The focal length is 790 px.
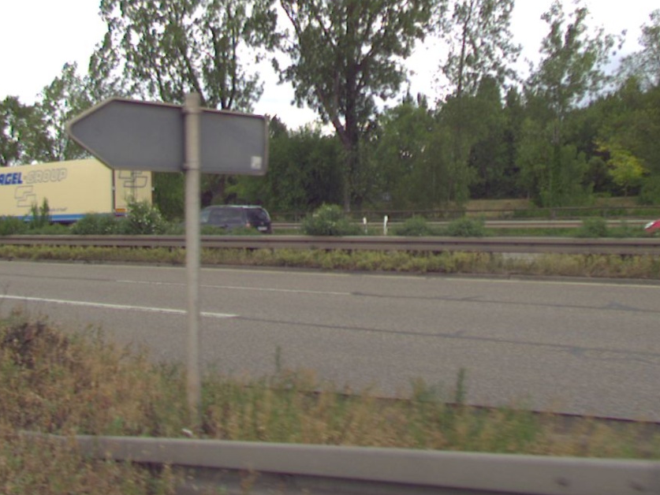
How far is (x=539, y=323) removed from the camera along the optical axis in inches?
392

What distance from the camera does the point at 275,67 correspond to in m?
43.7

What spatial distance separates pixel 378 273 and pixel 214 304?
5.54 meters

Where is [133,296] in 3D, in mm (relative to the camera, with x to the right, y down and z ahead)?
(-3573, 869, 14236)

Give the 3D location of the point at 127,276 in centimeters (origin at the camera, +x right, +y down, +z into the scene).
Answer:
(-511, 69, 1970)

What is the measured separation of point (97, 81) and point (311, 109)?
67.3ft

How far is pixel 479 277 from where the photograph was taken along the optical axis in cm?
1620

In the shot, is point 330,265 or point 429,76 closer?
point 330,265

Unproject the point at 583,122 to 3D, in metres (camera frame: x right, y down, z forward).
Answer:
(13.68, -6.63, 42.89)

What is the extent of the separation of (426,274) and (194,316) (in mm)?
6801

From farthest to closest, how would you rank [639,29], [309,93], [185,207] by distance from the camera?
[309,93] → [639,29] → [185,207]

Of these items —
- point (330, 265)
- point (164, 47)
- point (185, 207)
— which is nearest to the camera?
point (185, 207)

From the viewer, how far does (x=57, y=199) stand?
127ft

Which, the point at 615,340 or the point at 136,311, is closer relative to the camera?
the point at 615,340

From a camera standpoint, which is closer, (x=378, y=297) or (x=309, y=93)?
(x=378, y=297)

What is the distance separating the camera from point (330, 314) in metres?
11.2

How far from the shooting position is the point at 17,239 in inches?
1032

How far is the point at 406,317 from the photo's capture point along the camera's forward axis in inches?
430

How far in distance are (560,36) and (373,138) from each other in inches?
472

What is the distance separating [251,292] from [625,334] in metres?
7.50

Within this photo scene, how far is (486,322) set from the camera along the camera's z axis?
1001 cm

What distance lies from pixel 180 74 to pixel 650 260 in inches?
1558

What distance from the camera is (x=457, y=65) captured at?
43.4 metres
